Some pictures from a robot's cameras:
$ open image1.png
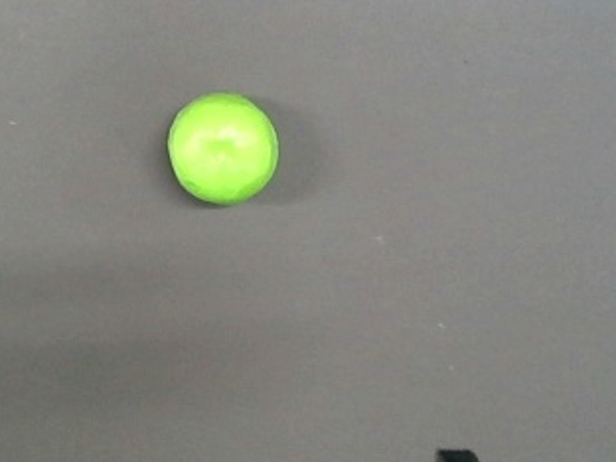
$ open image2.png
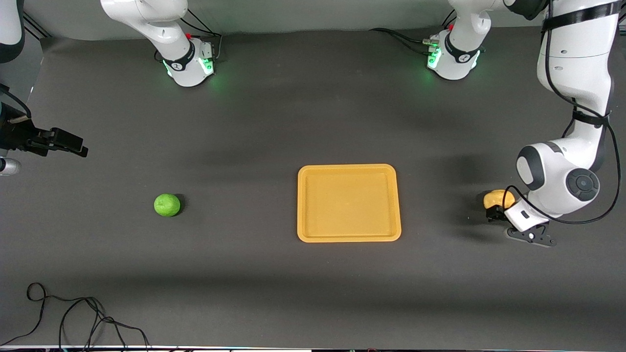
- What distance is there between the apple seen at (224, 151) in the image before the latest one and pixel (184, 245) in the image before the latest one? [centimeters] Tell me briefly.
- Around 11.0 centimeters.
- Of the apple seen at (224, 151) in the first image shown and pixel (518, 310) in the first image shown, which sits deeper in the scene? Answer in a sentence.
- I'd go with pixel (518, 310) in the first image shown.
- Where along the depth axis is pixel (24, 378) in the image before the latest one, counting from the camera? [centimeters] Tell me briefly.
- Looks like 60.9 centimeters.
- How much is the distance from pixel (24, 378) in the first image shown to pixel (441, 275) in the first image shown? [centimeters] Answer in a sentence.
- It's about 34.5 centimeters.
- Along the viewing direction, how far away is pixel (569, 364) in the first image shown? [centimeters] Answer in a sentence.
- The depth is 63.5 centimeters.
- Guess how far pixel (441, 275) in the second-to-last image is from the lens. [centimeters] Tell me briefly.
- About 61.0 centimeters.
